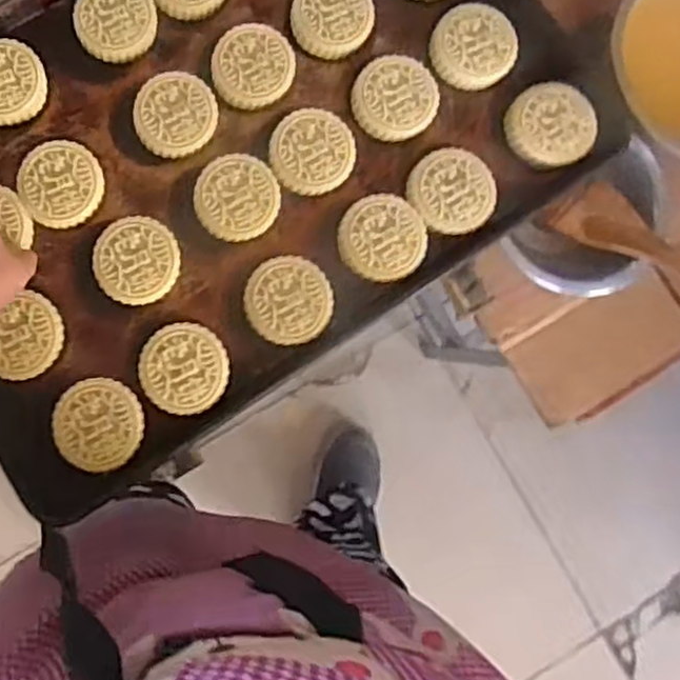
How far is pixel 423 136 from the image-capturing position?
673 mm

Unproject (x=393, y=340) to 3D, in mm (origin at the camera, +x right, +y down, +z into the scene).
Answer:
(81, -10, 1388)

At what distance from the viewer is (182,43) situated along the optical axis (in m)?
0.63

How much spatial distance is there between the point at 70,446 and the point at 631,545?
116.2 cm

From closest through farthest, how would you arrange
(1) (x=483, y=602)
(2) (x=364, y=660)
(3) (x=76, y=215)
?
(2) (x=364, y=660) → (3) (x=76, y=215) → (1) (x=483, y=602)

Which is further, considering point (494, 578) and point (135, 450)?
point (494, 578)

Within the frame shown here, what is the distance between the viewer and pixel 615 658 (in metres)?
1.50

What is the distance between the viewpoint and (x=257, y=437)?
1.28 m

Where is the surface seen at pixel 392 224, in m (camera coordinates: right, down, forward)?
(0.040, -0.100, 0.648)

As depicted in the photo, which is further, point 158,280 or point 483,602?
point 483,602

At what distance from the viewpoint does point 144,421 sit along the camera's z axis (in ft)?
1.99

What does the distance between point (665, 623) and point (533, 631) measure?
22.5 cm

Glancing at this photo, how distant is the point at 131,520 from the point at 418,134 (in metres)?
0.44

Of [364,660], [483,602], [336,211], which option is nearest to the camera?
[364,660]

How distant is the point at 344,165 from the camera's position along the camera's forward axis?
0.64m

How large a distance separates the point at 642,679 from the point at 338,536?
0.66 m

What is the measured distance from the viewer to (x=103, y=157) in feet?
2.01

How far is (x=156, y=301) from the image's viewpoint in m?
0.63

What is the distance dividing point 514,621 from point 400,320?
53.9 centimetres

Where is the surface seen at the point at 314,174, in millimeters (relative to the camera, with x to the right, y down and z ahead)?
(-24, -143, 636)

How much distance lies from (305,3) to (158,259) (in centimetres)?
26.2

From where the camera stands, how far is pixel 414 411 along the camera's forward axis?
4.673 feet

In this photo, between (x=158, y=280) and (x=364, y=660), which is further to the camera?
(x=158, y=280)
